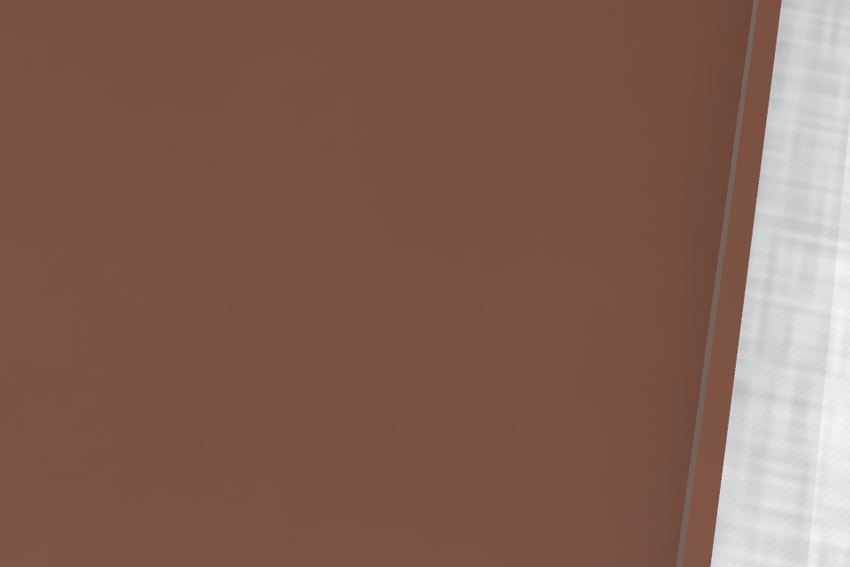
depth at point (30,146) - 53.5 cm.
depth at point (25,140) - 53.6 cm.
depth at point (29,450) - 48.2 cm.
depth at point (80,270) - 51.3 cm.
